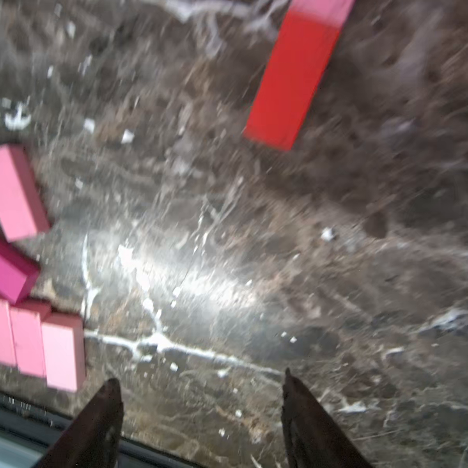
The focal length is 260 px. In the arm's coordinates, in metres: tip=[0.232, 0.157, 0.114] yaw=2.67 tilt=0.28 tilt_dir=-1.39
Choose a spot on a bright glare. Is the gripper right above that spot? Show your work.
Bright glare: pixel (174, 280)
Where the gripper would land: (226, 277)
Offset right in the picture ≈ -0.040 m
Offset up in the picture ≈ -0.005 m
Picture right, in the arm's axes = (cos(yaw), sin(yaw)) = (cos(2.67), sin(2.67)) = (-0.891, 0.454)
Picture up, in the arm's axes = (-sin(yaw), cos(yaw)) = (-0.454, -0.891)
Move = offset right × picture right + offset up × picture up = -0.040 × (-0.891, 0.454) + (-0.005) × (-0.454, -0.891) = (0.038, -0.014) m
Target = tip + move = (0.232, 0.157) + (0.038, -0.014) = (0.270, 0.143) m
Length of the move = √(0.038² + (-0.014)²) = 0.040 m
Lined up (within 0.02 m)? 0.040 ≥ 0.02, so no
